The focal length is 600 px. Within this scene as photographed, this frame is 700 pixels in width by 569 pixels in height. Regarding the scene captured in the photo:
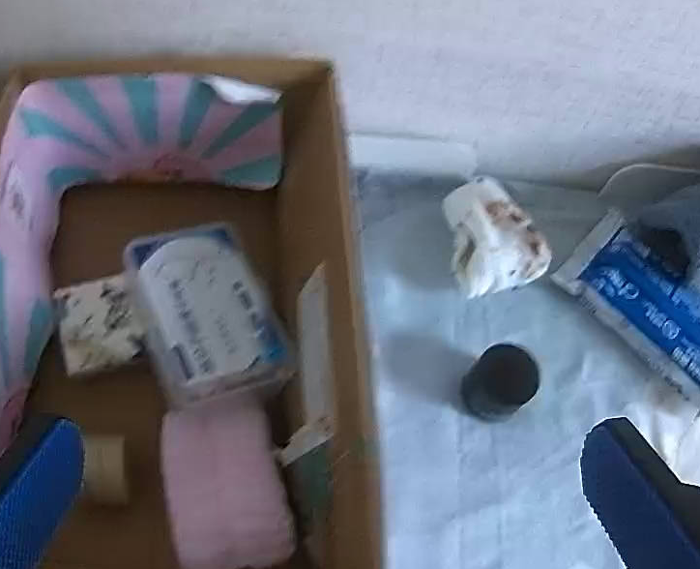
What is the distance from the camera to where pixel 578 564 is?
0.283 m

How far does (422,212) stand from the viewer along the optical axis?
15.33 inches

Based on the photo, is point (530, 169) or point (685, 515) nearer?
point (685, 515)

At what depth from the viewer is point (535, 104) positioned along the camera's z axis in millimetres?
339

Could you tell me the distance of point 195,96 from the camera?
0.959 feet

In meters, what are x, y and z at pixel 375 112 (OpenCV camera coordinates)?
(0.015, -0.100, 0.339)

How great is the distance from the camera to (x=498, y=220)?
350mm

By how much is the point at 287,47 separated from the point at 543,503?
0.281 m

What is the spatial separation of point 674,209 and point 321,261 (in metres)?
0.244

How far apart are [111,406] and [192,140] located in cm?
15.2

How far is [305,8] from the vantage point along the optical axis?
0.895 feet

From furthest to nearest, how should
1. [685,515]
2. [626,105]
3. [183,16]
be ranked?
[626,105], [183,16], [685,515]

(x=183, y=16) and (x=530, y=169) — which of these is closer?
(x=183, y=16)

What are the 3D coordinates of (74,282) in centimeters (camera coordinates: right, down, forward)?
(-15.9, -0.2, 31.8)

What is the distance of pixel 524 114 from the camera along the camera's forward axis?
34.7 centimetres

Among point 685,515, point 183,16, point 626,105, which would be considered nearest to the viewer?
point 685,515

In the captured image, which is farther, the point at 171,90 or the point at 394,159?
the point at 394,159

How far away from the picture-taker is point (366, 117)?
34.3 centimetres

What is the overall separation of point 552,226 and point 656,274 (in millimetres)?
82

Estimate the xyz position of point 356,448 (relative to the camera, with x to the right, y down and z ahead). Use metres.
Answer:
(0.003, 0.061, 0.214)

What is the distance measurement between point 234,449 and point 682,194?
32.2 cm

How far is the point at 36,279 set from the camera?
0.281 m

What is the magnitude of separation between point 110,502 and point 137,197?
18.6 centimetres
